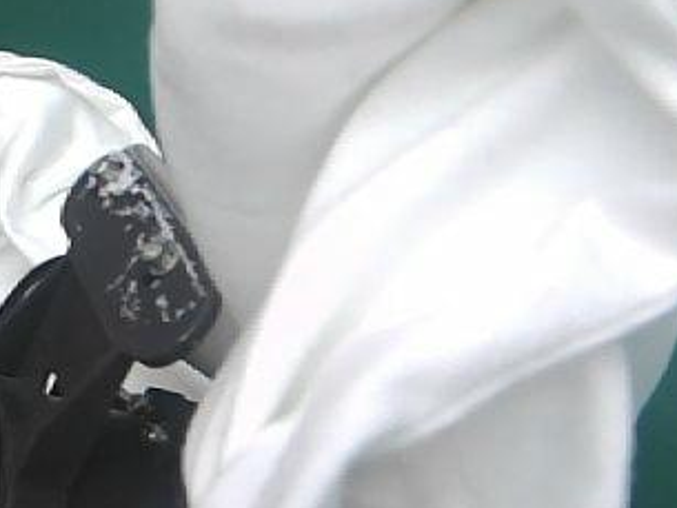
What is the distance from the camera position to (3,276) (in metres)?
0.406

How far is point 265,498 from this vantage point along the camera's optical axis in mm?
99

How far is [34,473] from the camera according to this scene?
9.46 inches

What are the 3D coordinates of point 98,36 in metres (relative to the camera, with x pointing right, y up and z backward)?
(-0.104, 0.095, -0.471)

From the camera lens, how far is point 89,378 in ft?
0.763

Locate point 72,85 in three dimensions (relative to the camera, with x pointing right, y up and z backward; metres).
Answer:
(-0.107, 0.068, -0.433)

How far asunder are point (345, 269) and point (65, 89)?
343 mm

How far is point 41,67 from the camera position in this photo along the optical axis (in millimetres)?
443

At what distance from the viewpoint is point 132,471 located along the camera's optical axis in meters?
0.252

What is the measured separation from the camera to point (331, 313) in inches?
4.36

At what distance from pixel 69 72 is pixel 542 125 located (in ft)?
1.165

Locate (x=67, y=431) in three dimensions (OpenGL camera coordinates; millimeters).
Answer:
(-60, -40, -239)

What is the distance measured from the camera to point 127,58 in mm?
459

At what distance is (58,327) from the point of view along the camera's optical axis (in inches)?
10.10
